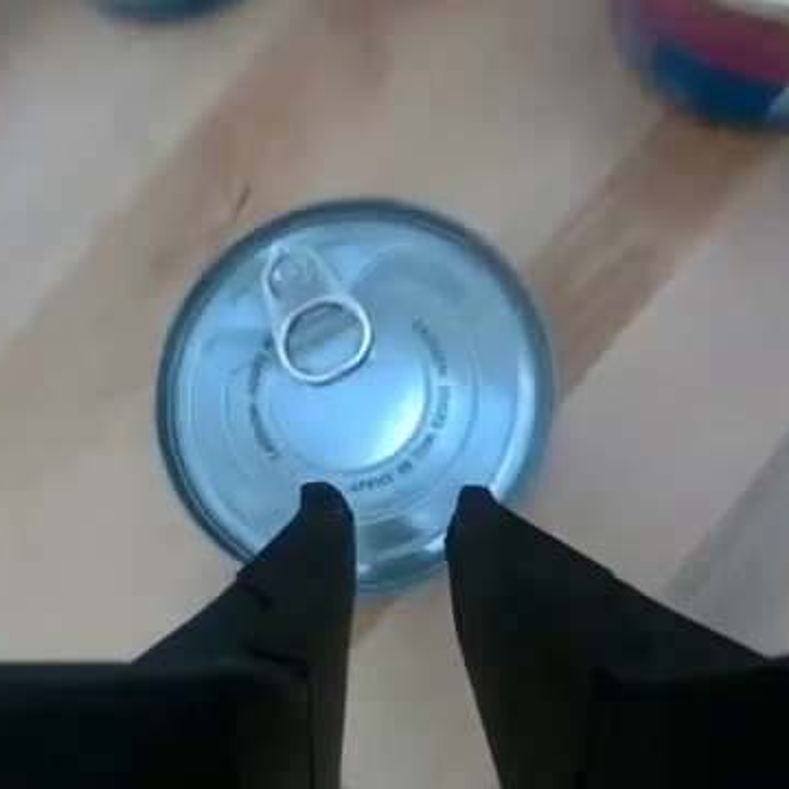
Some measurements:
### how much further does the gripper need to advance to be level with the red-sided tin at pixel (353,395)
Roughly 46 millimeters.

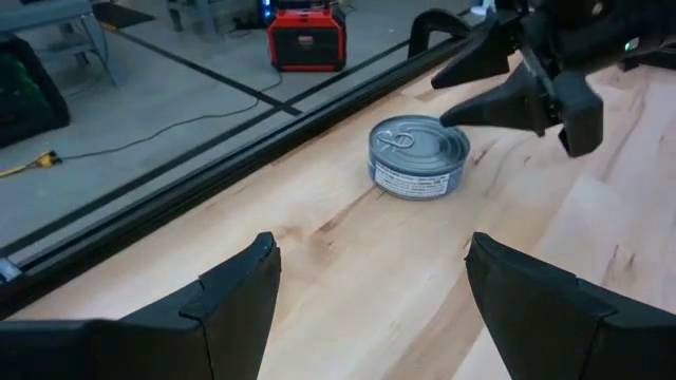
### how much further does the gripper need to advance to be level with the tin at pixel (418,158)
Roughly 185 millimeters.

